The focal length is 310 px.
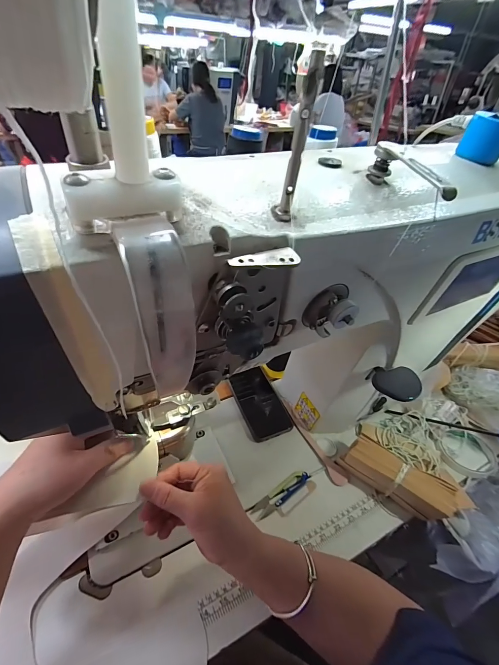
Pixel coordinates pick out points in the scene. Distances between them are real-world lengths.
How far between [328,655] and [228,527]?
15.6 cm

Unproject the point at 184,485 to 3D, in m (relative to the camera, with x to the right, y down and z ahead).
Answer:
(-0.066, 0.155, 0.307)

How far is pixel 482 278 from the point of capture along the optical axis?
12.61 inches

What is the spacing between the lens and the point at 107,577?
0.365 metres

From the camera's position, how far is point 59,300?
0.135 meters

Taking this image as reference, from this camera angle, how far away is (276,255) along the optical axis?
0.166 m

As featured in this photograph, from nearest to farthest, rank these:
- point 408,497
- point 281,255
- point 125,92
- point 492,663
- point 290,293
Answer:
point 125,92
point 281,255
point 290,293
point 408,497
point 492,663

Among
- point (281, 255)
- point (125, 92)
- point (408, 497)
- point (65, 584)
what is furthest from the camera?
point (408, 497)

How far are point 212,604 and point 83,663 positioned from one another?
14.3cm

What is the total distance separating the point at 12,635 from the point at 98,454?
0.812ft

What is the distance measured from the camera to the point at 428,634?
98.7cm

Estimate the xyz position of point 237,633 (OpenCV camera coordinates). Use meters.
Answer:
(-0.014, 0.336, 0.337)

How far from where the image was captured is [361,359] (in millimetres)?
396

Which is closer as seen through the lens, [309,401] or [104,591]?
[104,591]

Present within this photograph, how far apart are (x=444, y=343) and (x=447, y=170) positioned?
0.246 metres

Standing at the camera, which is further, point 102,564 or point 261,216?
point 102,564

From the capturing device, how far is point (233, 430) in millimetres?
521

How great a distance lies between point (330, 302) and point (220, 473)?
0.684 feet

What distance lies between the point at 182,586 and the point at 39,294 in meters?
0.405

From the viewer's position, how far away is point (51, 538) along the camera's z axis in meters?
0.385

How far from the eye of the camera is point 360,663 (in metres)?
0.283

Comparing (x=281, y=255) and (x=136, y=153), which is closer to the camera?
(x=136, y=153)

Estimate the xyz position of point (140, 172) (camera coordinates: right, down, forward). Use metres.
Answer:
(-0.045, -0.066, 0.129)
